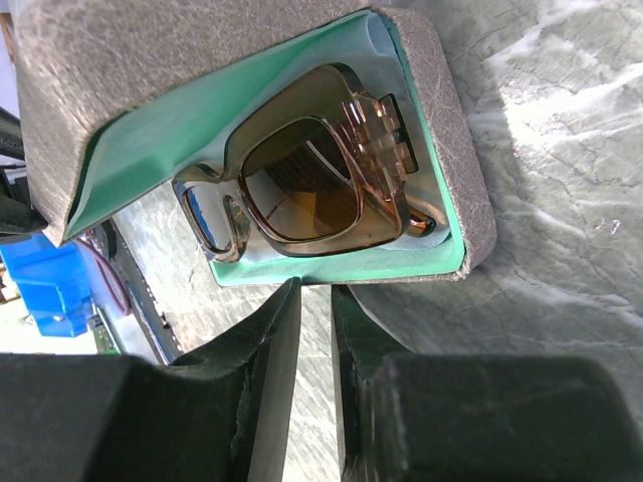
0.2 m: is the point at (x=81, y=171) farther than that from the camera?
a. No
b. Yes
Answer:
a
